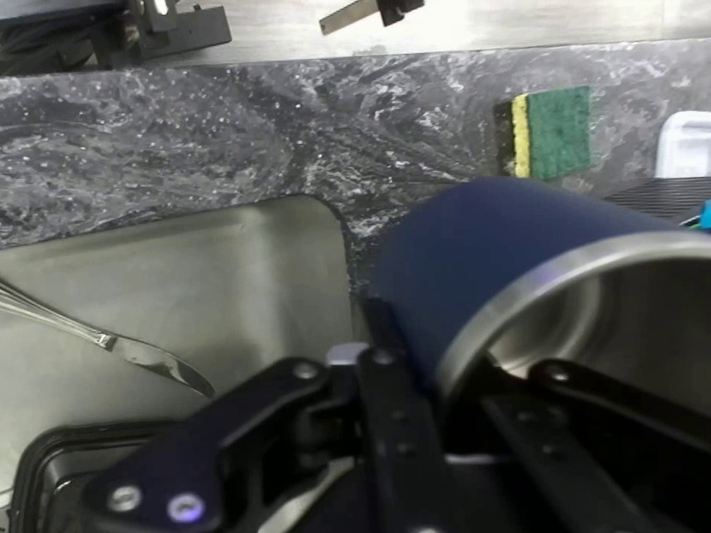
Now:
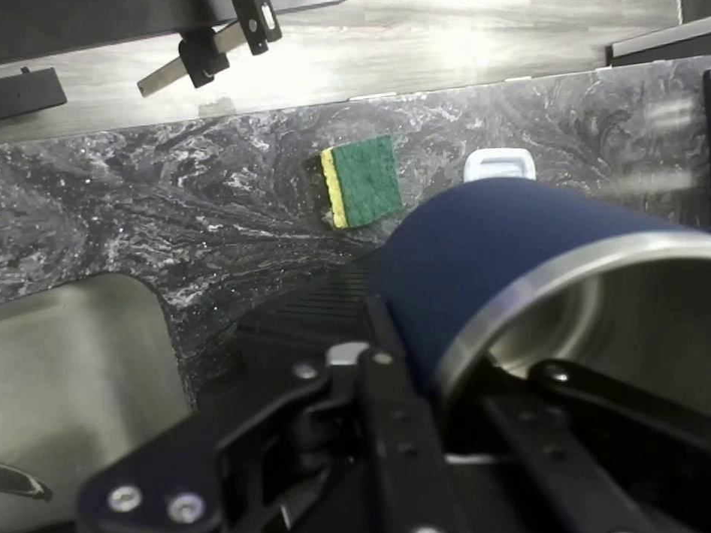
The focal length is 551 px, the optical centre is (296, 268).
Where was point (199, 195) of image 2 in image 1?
[392, 130]
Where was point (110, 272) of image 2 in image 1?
[305, 195]
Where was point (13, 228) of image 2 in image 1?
[234, 143]
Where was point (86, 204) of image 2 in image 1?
[294, 128]
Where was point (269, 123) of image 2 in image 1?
[466, 63]
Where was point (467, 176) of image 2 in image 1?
[662, 140]
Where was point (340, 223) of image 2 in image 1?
[522, 174]
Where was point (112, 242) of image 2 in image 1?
[311, 167]
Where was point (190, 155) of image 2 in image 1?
[389, 90]
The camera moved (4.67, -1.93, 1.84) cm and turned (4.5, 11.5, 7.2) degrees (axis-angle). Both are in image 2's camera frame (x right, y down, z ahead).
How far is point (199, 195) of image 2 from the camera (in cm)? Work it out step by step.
Same point in image 1: (392, 130)
Lens distortion: small
Corrected for the turn = (392, 130) rotated by (-4.5, -11.5, -7.2) degrees = (265, 173)
Shift in x = 265 - 199 = 66 px
Pixels from centre = 265 - 296 = -31 px
Depth = (focal length * move right - pixels from centre * move ahead) / shift = (551 * 4.67 - (-31) * 1.84) / 66 = (2573.17 - (-57.04)) / 66 = 2630.21 / 66 = 39.9 cm
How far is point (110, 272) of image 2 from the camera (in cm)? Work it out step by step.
Same point in image 1: (305, 195)
Lens distortion: small
Corrected for the turn = (305, 195) rotated by (-4.5, -11.5, -7.2) degrees = (187, 244)
Shift in x = 187 - 110 = 77 px
Pixels from centre = 187 - 296 = -109 px
Depth = (focal length * move right - pixels from centre * move ahead) / shift = (551 * 4.67 - (-109) * 1.84) / 77 = (2573.17 - (-200.56)) / 77 = 2773.73 / 77 = 36.0 cm
